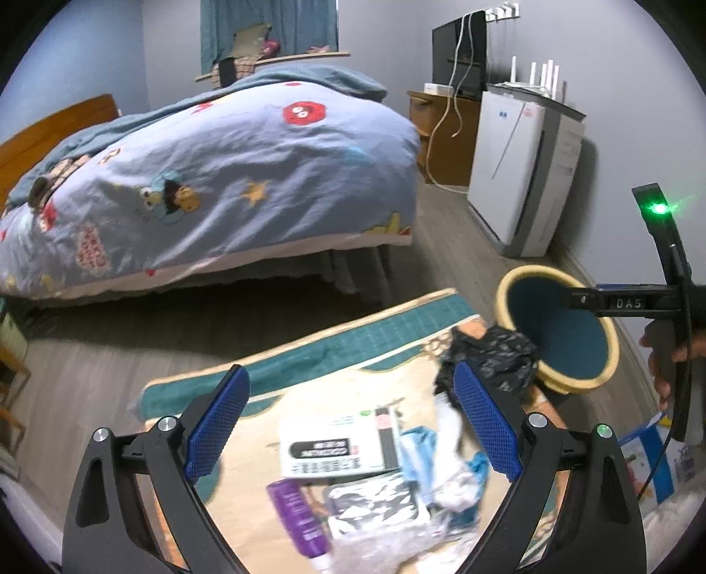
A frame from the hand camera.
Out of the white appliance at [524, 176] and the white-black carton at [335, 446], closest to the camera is the white-black carton.
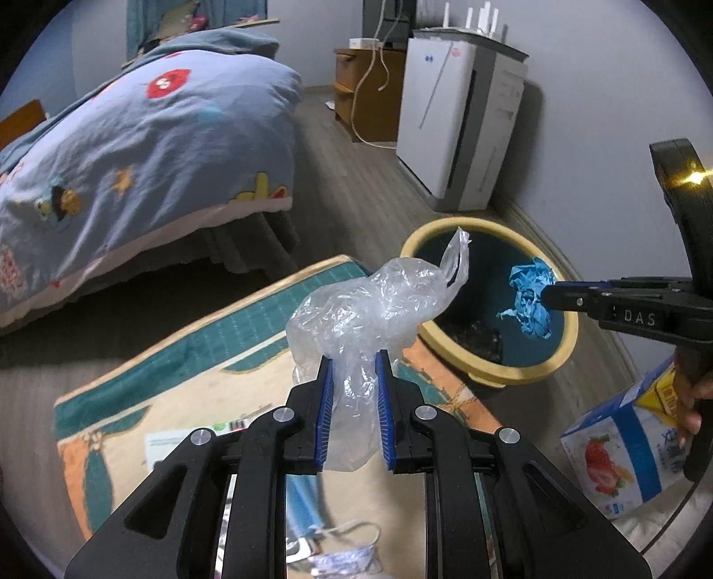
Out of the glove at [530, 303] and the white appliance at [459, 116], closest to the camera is the glove.
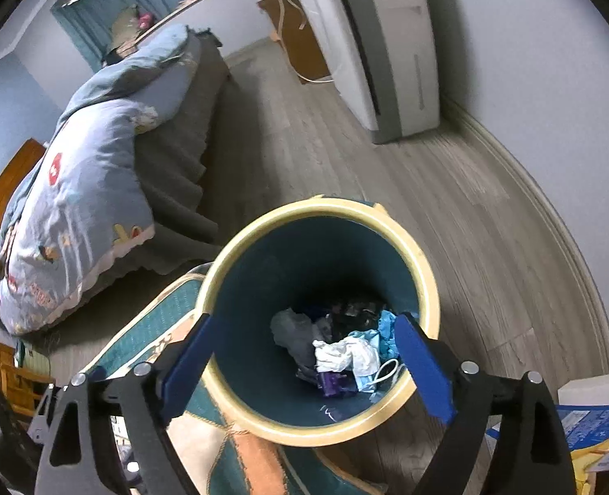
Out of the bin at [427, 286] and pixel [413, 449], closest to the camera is the bin at [427, 286].
